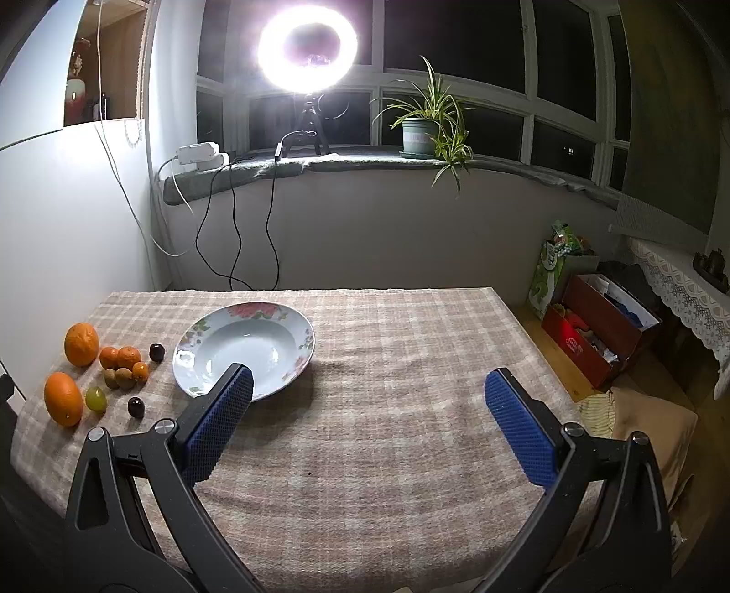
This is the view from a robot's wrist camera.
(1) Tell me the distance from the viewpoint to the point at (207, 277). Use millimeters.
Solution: It's roughly 739 mm from the lens.
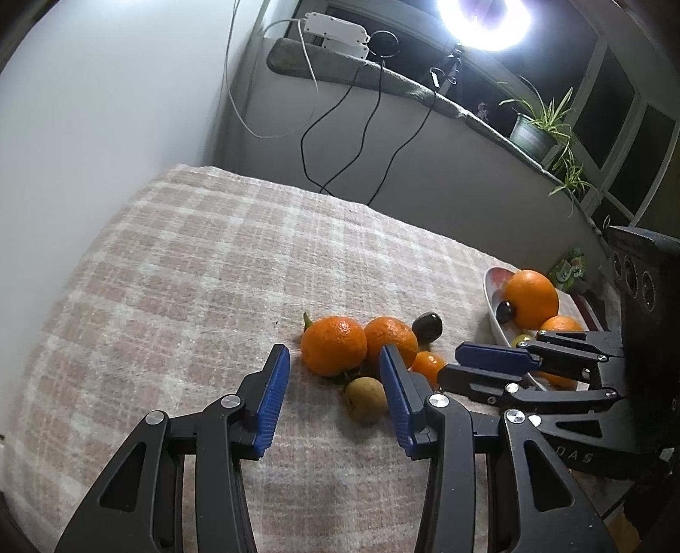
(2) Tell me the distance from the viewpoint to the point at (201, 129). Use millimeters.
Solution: It's roughly 346 mm from the lens.
